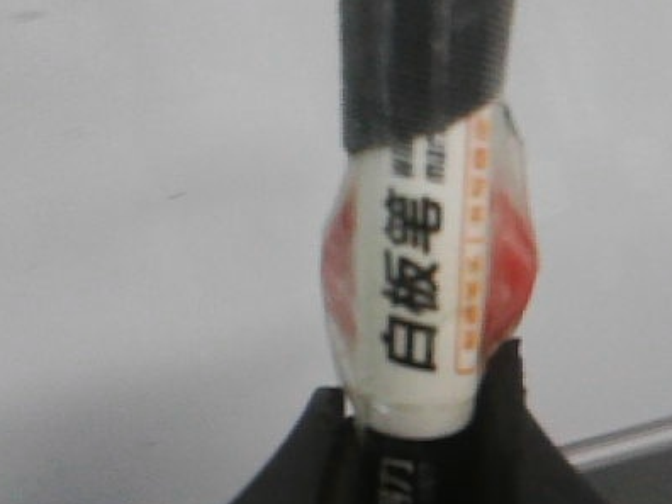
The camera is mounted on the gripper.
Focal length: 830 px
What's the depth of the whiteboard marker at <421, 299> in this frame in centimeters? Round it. 9 centimeters.
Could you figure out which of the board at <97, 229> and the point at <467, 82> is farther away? Farther: the board at <97, 229>
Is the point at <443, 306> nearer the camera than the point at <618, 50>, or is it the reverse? I'd say the point at <443, 306>.
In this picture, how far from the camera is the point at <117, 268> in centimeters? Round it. It's about 27 centimeters away.
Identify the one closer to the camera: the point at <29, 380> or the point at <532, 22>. The point at <532, 22> is closer to the camera.
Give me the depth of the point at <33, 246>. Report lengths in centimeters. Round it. I'd estimate 26 centimeters.
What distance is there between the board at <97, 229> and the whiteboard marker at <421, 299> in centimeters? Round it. It comes to 19 centimeters.
